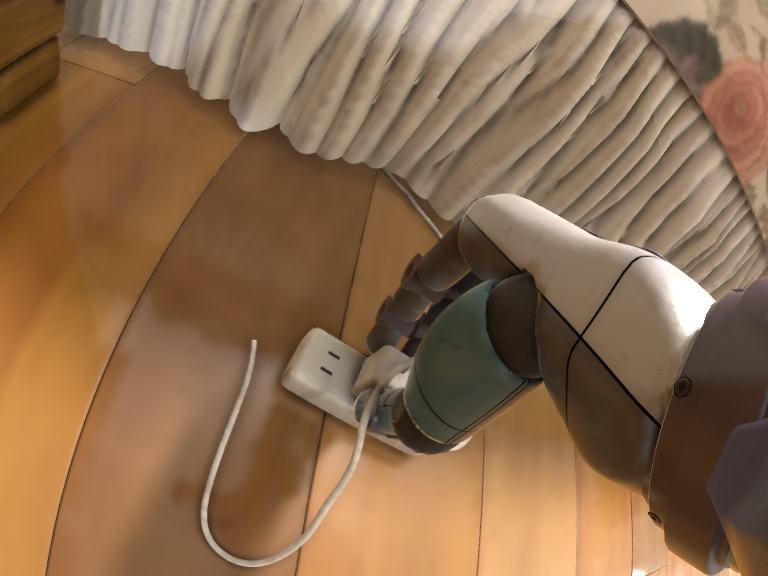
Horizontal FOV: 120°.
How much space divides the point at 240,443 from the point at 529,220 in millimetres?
191

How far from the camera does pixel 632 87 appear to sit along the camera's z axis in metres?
0.249

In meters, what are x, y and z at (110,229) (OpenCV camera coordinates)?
(-0.192, -0.041, 0.206)

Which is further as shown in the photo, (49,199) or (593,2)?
(593,2)

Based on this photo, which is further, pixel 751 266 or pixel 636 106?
pixel 751 266

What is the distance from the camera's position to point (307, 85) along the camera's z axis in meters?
0.290

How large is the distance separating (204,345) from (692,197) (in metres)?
0.510

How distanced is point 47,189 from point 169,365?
17.4 centimetres

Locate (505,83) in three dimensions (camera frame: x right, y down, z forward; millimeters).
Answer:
(105, -177, 272)

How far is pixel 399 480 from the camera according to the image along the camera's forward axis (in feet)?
0.750

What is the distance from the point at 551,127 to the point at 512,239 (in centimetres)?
25.2

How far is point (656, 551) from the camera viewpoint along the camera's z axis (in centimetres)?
32.4

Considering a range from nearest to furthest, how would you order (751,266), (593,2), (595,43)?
(593,2), (595,43), (751,266)

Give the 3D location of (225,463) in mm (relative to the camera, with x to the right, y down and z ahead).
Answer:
(-91, 101, 181)

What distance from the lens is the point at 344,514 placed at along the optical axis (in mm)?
199

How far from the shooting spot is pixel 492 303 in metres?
0.099

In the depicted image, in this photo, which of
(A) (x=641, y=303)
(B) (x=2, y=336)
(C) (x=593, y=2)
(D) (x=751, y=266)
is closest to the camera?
(A) (x=641, y=303)

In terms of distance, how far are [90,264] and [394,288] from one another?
240mm

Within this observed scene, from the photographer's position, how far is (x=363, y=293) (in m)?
0.295

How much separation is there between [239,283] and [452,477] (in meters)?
0.212

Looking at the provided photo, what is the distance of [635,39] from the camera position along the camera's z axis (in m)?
0.221

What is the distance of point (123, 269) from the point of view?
201 mm
